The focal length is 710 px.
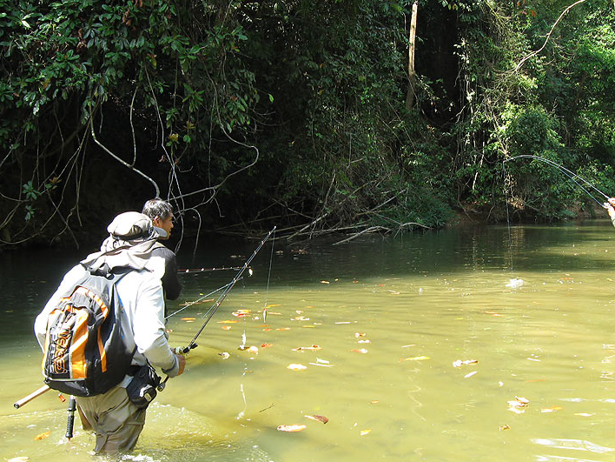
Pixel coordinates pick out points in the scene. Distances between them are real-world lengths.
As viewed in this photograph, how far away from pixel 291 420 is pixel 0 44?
8.07 meters

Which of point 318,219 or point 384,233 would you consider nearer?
point 318,219

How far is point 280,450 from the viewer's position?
426cm

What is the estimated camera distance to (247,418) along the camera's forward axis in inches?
192

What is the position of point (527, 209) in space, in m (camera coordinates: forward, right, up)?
(26.17, 8.13, 0.80)

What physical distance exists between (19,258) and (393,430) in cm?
1167

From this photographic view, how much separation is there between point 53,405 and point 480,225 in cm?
2118

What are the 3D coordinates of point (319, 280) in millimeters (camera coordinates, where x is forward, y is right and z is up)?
(11364, 188, -791)

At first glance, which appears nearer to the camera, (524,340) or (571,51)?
(524,340)

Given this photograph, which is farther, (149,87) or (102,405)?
(149,87)

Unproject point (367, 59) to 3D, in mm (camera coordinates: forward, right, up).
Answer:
(14987, 1247, 3575)

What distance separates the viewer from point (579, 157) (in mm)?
31847

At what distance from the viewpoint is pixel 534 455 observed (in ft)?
13.3

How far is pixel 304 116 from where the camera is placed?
15535 mm

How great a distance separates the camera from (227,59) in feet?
38.1

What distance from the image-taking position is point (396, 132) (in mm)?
21892

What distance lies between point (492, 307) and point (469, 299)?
634 mm

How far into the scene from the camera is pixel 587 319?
789cm

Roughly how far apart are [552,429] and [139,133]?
44.9 feet

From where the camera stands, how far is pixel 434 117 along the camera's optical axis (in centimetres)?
2769

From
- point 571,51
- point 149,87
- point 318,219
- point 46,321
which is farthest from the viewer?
point 571,51

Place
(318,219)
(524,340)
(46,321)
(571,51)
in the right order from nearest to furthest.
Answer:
(46,321) → (524,340) → (318,219) → (571,51)

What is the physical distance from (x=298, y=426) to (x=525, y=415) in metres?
1.53
